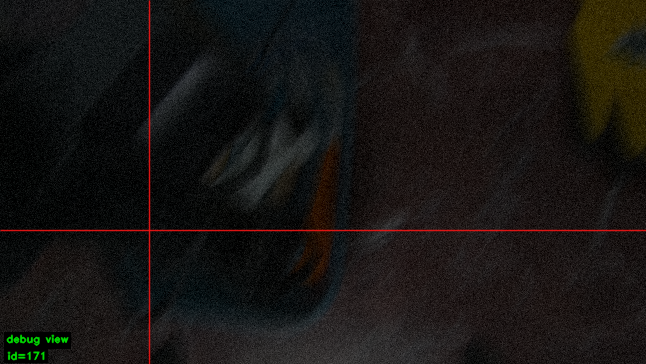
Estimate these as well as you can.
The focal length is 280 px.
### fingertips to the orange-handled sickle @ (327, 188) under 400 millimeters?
Yes.

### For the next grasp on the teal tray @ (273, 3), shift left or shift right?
Left, judging by the image.

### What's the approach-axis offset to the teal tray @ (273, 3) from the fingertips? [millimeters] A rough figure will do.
Close to 353 millimeters.

